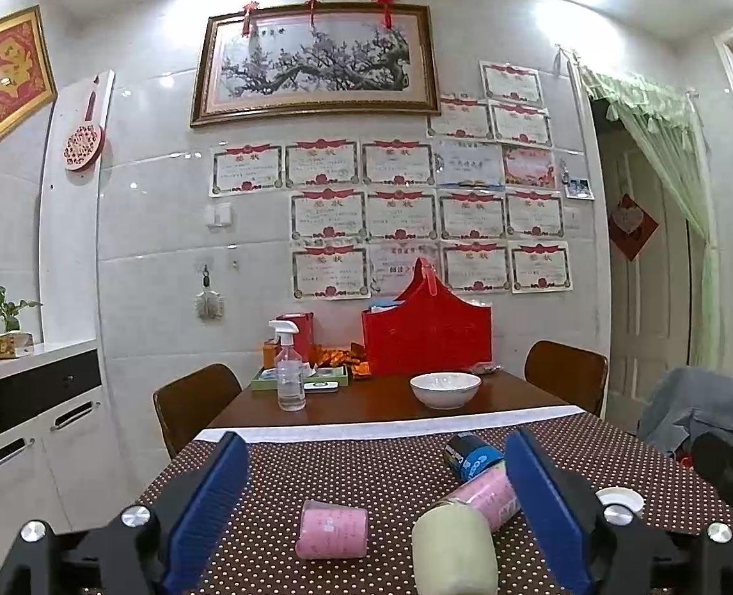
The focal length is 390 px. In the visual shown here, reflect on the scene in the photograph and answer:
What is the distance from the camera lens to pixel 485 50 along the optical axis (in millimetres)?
1440

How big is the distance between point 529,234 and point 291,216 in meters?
0.922

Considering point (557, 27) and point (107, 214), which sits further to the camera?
point (557, 27)

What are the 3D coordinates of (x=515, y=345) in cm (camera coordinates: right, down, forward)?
(58.6, 18.2, 147.1)

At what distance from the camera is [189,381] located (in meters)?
0.968

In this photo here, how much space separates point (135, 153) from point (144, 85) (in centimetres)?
33.3

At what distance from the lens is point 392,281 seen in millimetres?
1437

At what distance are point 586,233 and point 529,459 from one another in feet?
5.545

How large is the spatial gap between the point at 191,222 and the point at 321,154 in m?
0.553

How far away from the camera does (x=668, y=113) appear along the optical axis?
1.471 metres

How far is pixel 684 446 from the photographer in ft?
1.968

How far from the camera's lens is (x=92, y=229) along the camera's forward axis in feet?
4.369

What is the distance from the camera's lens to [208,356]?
1397 millimetres

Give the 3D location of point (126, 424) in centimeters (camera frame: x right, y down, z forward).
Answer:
(-101.4, 51.1, 137.5)

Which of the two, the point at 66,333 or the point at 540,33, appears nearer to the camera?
the point at 66,333

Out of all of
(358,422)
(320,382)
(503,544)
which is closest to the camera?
(503,544)

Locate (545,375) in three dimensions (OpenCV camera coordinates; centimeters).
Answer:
(59.1, 24.8, 118.7)

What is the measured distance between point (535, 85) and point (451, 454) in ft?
5.347

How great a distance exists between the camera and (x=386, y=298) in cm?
143.6

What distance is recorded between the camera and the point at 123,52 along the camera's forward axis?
4.346 feet

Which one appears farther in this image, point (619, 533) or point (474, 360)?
point (474, 360)

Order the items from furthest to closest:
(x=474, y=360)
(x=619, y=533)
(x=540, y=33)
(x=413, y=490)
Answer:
1. (x=540, y=33)
2. (x=474, y=360)
3. (x=413, y=490)
4. (x=619, y=533)

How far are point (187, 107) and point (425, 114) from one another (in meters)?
0.957
